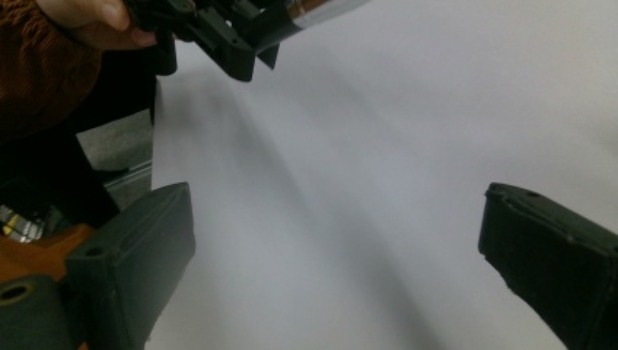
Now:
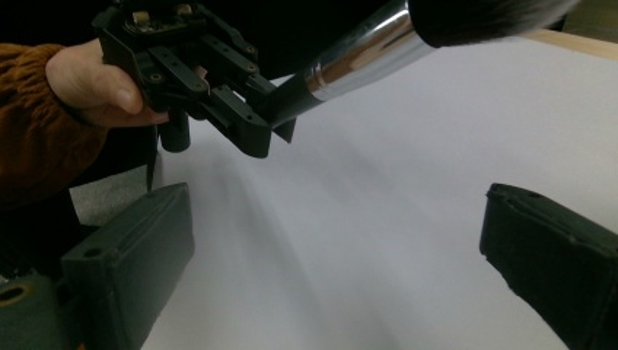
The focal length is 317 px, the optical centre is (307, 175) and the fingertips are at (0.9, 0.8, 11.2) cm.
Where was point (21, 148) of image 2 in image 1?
[16, 71]
